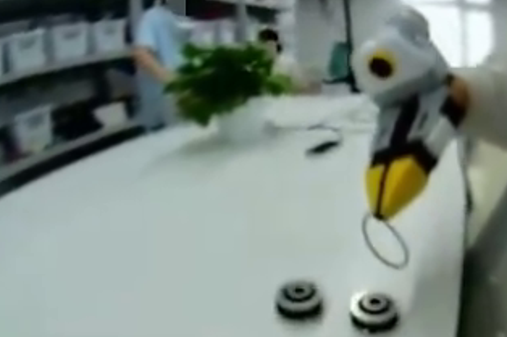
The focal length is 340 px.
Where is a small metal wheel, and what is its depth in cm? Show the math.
Location: (372, 310)
Edge pixels: (351, 312), (398, 312)
Size in pixels = 398 − 351 = 47 px
Real size ≈ 3.9 cm
Distance from the camera = focal length × real size / size in pixels = 340 × 3.9 / 47 = 28.2 cm
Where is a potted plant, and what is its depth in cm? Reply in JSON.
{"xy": [218, 81], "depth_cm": 82.7}
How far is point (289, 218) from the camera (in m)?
0.48
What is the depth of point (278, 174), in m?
0.66
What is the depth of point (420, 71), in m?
0.26
